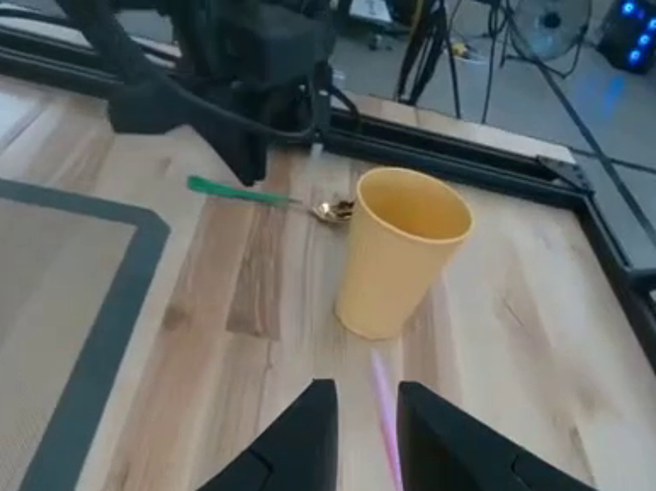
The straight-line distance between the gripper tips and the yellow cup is 248mm.
